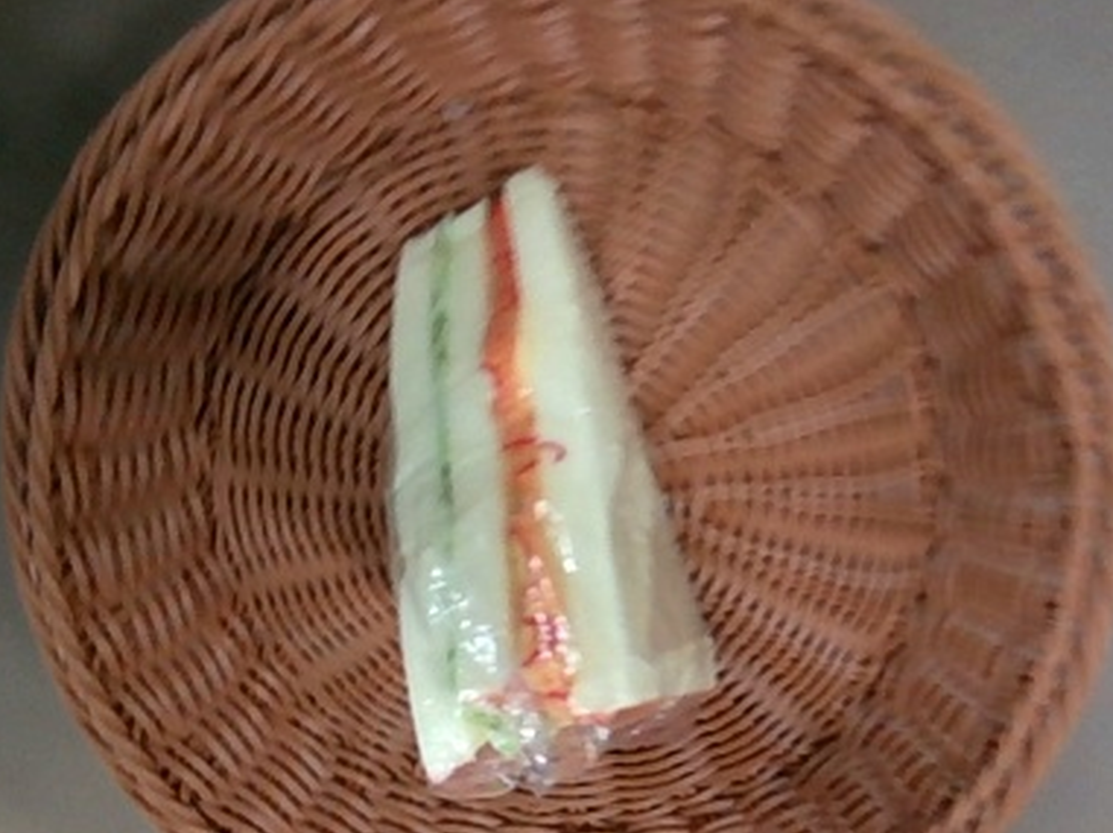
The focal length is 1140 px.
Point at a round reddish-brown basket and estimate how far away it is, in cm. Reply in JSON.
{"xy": [939, 249], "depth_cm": 28.6}
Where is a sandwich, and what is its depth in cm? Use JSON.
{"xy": [527, 495], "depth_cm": 24.1}
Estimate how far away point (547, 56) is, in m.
0.289
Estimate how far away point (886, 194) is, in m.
0.285
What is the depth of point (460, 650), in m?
0.231
